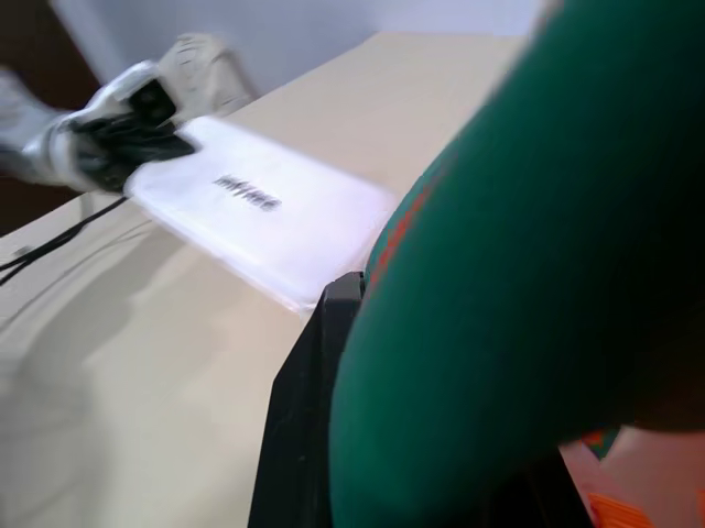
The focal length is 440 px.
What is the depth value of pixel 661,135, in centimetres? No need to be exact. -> The camera is 4 centimetres from pixel 661,135.
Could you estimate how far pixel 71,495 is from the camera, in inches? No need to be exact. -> Estimated at 10 inches.
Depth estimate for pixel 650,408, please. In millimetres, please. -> 62 millimetres or so.
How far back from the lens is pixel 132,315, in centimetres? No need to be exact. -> About 38 centimetres from the camera.
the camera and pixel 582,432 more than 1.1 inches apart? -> yep
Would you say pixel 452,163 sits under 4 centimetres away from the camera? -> nope
